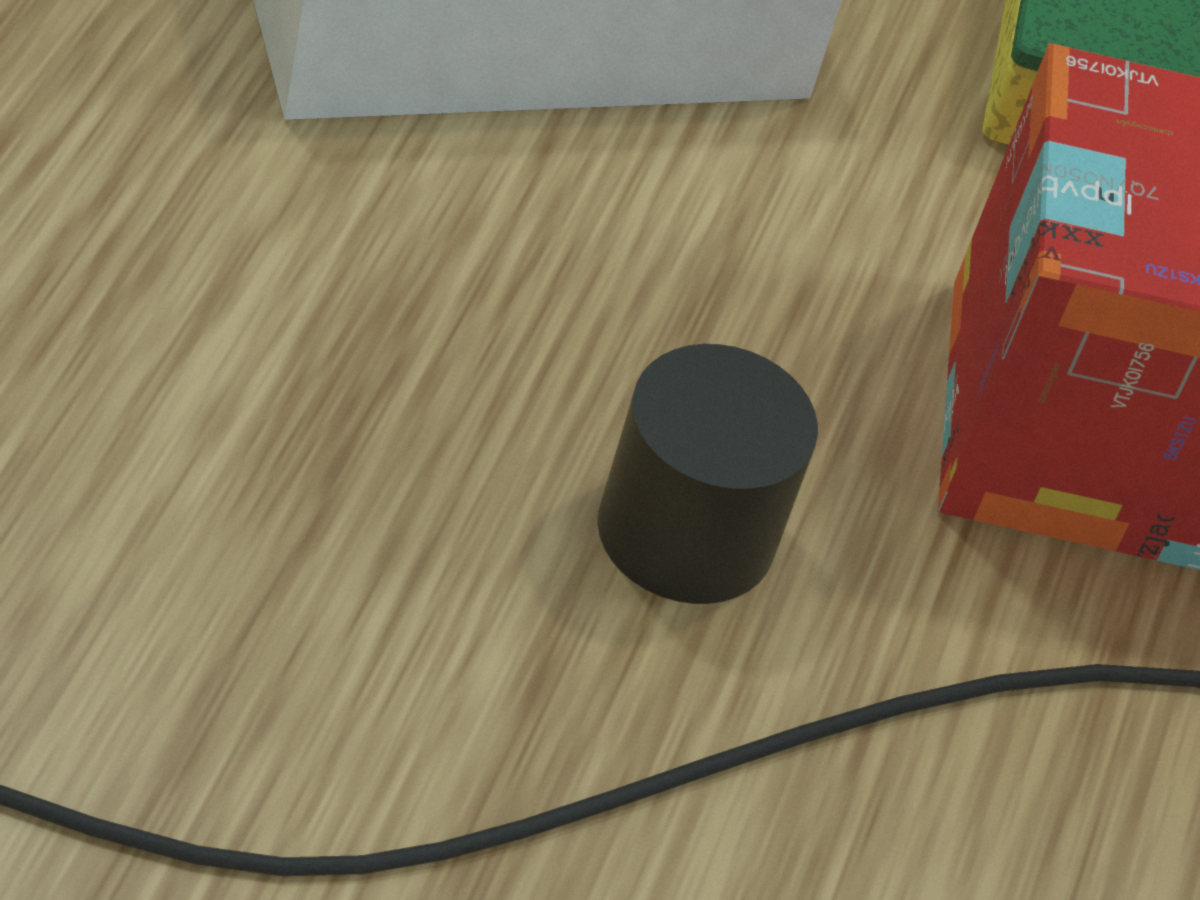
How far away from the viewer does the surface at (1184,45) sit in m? Depth: 0.742 m.
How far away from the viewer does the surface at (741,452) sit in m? Depth: 0.629 m.
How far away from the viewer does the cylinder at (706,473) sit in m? Depth: 0.624 m.
